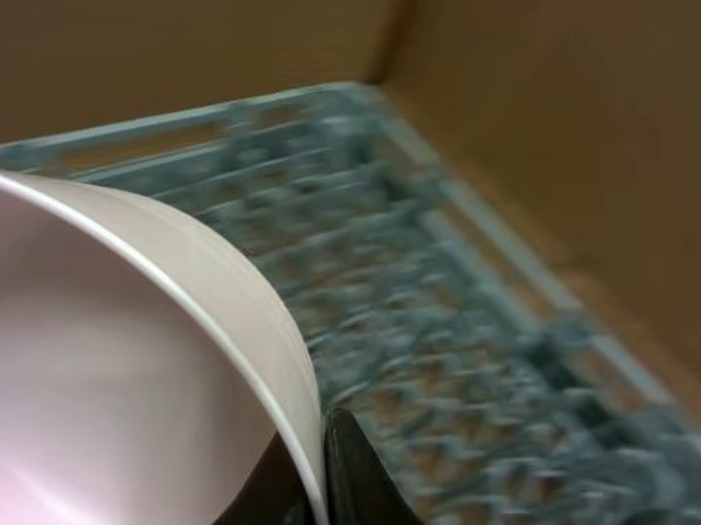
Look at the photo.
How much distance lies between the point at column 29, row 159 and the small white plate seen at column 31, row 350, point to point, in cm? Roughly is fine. Straight line: 28 centimetres.
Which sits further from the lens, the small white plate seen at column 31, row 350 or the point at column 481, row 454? Probably the point at column 481, row 454.
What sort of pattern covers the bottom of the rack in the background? An open lattice with gaps
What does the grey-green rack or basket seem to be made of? It seems to be made of plastic.
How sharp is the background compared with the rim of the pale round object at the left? The background is blurry, while the rim looks sharper.
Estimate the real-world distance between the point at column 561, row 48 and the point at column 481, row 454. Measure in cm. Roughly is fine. ~43 centimetres
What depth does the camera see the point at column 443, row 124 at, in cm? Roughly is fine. Looks like 67 centimetres.
